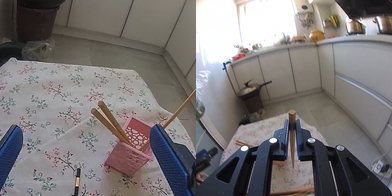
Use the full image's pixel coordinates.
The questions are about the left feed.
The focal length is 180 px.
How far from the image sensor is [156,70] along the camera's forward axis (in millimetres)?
1273

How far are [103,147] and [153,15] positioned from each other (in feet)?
3.664

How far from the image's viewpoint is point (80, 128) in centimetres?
42.1

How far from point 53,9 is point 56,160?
80.7cm

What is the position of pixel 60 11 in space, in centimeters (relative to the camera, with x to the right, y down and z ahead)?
(-24.7, -57.6, 109.6)

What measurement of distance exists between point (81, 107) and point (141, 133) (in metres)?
0.171

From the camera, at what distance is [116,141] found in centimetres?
42.7

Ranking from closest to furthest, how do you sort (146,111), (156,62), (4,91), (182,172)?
(182,172) < (4,91) < (146,111) < (156,62)

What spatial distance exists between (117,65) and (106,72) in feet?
1.962

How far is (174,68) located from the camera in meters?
1.272

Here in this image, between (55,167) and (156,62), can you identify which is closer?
(55,167)

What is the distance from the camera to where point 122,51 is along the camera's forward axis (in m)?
1.329

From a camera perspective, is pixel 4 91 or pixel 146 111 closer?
pixel 4 91

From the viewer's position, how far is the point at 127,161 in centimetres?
33.8

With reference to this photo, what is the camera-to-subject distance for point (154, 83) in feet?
3.758

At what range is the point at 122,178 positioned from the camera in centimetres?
36.1

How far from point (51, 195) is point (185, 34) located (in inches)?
49.74

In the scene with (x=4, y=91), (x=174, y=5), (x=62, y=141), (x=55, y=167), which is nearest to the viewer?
(x=55, y=167)

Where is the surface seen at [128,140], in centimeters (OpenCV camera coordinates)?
(5.7, 8.0, 32.8)

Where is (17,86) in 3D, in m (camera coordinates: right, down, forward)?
(-0.215, -0.027, 0.448)

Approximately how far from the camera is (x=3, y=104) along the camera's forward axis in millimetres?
401

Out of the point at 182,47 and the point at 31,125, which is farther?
the point at 182,47

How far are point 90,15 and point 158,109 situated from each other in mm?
887
